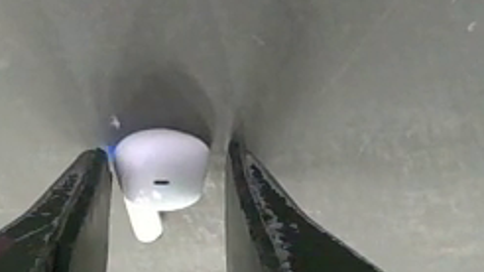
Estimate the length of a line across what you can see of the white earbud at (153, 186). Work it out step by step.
True size ≈ 1.6 cm
Edges: (121, 186), (203, 186)
Size in the image = 203 - 121 = 82 px
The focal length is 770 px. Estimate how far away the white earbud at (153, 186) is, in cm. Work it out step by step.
Depth = focal length × true size / size in the image = 770 × 1.6 / 82 = 15.0 cm
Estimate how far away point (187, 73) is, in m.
0.140
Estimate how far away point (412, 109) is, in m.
0.135
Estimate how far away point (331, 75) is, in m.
0.134
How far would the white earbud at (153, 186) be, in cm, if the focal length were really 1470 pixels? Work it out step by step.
Depth = focal length × true size / size in the image = 1470 × 1.6 / 82 = 28.7 cm
